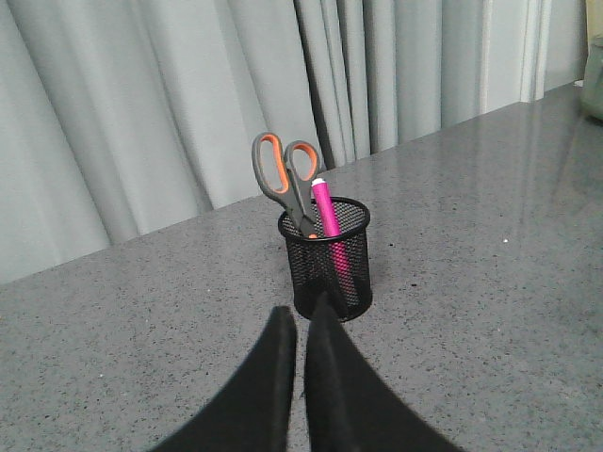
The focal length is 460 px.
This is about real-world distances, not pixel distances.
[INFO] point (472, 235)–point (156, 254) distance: 39.5 cm
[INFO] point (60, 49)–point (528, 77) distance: 89.7 cm
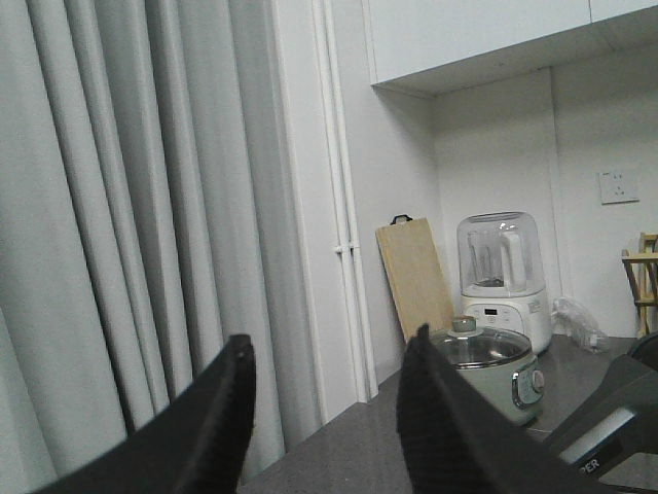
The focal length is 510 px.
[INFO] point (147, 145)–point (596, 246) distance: 119.6 cm
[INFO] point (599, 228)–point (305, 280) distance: 85.9 cm
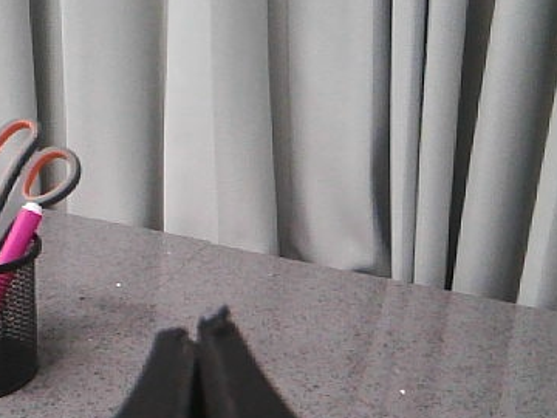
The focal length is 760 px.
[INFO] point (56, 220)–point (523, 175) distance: 47.3 cm
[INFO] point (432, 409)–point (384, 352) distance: 7.5 cm
